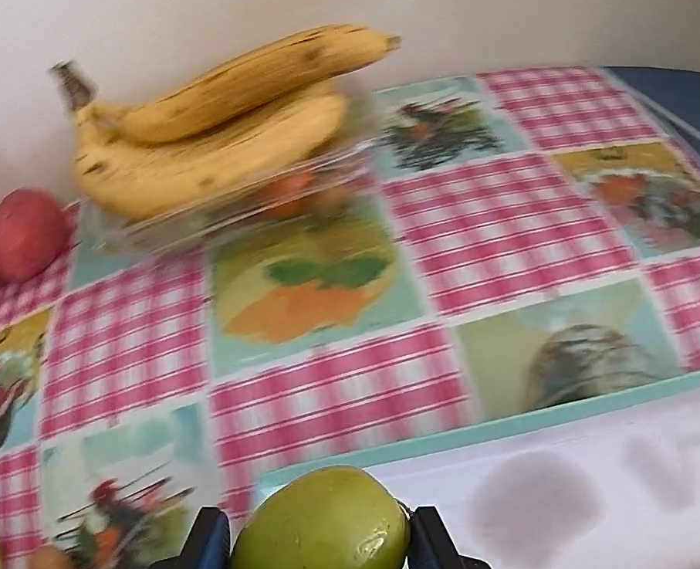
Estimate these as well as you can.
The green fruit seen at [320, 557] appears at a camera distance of 8.7 centimetres.
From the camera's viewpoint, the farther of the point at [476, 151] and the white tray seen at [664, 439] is the point at [476, 151].
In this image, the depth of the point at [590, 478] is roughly 17.6 centimetres.
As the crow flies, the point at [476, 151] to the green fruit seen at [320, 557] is 30.1 centimetres.
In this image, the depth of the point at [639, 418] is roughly 18.4 centimetres.
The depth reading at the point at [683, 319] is 21.2 centimetres.
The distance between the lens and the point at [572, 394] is 20.2 centimetres.
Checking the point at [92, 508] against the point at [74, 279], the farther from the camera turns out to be the point at [74, 279].
